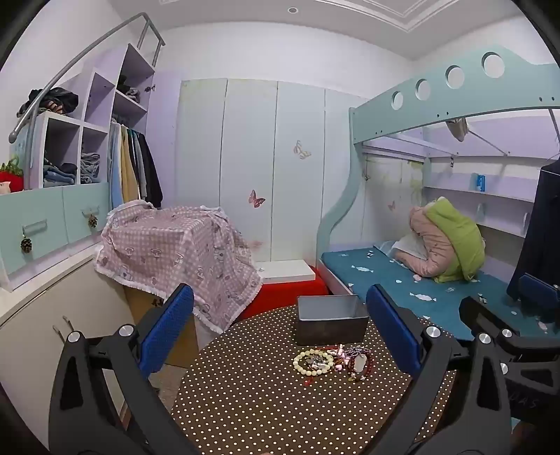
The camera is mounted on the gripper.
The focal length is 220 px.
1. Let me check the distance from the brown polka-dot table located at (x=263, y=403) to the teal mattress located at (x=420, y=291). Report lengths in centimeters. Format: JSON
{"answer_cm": 119.0}
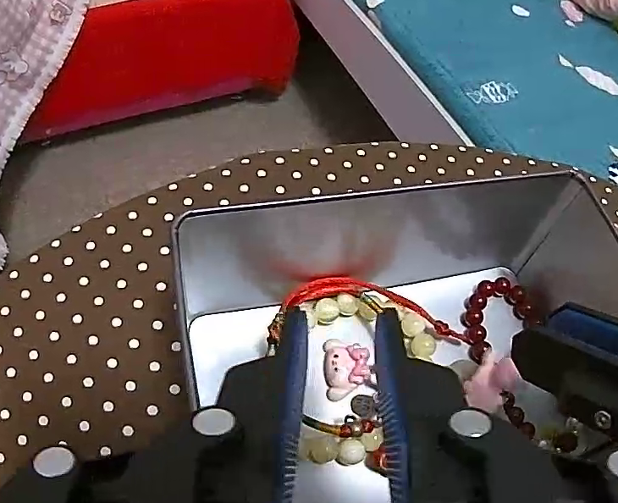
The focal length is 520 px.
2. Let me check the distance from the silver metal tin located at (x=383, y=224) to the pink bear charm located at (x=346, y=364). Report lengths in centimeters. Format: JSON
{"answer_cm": 5.3}
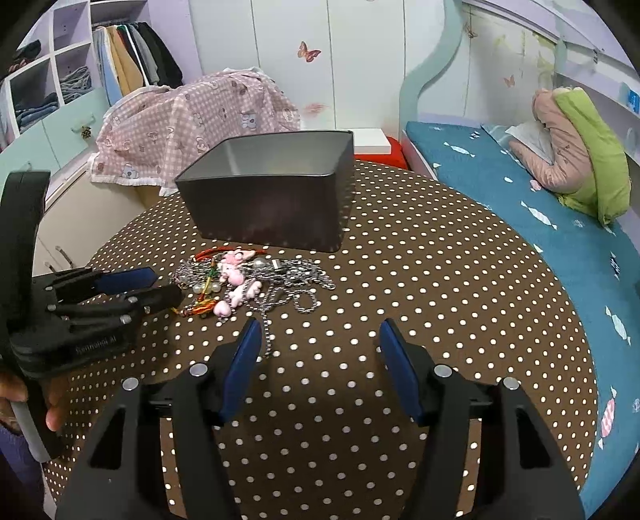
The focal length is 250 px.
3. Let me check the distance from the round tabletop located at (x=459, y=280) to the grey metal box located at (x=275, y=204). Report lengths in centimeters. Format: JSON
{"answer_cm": 14.7}
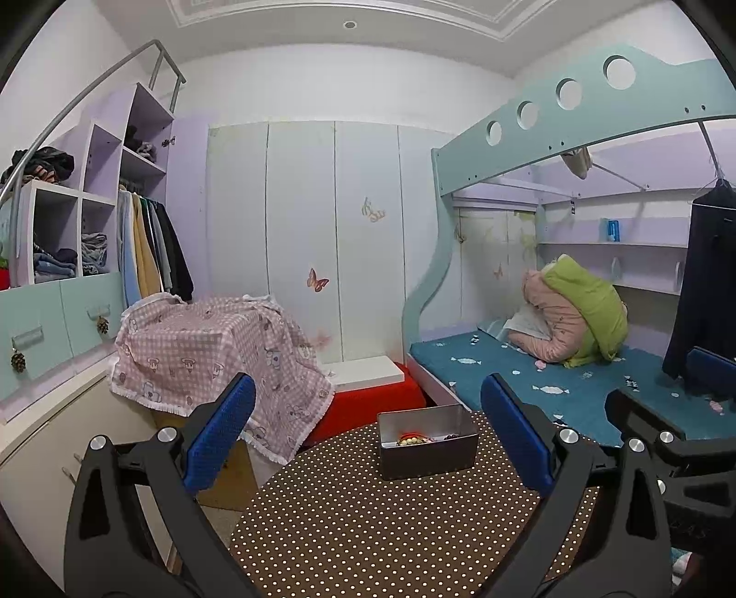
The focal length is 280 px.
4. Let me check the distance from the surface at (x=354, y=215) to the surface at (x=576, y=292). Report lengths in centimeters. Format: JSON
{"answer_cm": 129.1}
